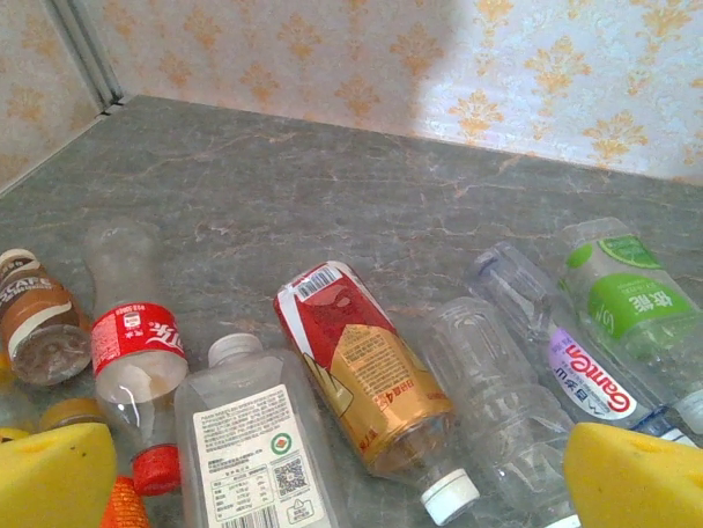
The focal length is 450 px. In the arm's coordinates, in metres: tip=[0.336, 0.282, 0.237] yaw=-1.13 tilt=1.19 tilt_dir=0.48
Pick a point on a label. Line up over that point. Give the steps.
Label: pixel (261, 495)
Going straight down, the gripper lands: below the picture
Offset right in the picture ≈ -0.059 m
Offset up in the picture ≈ 0.039 m
Picture right, in the arm's axes = (cos(yaw), sin(yaw)) = (cos(-1.13), sin(-1.13)) = (0.427, -0.904)
Picture up, in the arm's axes = (-sin(yaw), cos(yaw)) = (0.904, 0.427)
Move = offset right * picture right + offset up * picture up = -0.059 * (0.427, -0.904) + 0.039 * (0.904, 0.427) = (0.010, 0.070) m
New position = tip + move = (0.336, 0.282) + (0.010, 0.070) = (0.346, 0.352) m
Distance to move = sqrt(0.010^2 + 0.070^2) = 0.071 m
Lined up before moving (within 0.02 m)? 0.071 >= 0.02, so no
